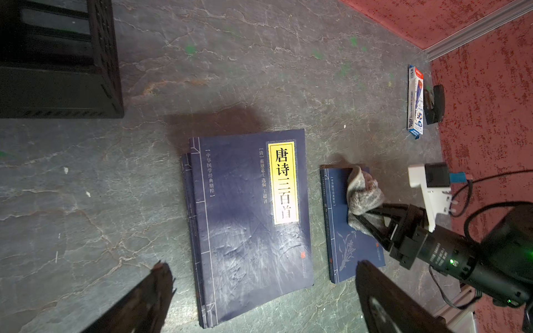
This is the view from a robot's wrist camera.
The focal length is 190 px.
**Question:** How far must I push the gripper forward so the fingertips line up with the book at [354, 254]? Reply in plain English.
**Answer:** It's 6.9 inches.

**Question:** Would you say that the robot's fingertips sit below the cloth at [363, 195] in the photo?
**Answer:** Yes.

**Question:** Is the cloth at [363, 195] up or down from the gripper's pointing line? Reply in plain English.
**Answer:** It's down in the gripper's frame.

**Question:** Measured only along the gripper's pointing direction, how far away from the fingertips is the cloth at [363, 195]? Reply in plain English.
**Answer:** About 8.0 inches along the axis.

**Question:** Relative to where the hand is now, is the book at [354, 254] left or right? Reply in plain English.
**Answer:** Looks like right.

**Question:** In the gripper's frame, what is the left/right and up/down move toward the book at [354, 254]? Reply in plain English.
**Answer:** It's 6.5 inches to the right and 8.1 inches down.

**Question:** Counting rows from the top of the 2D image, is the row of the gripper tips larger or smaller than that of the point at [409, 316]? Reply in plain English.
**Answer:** The row number is smaller for the gripper tips.

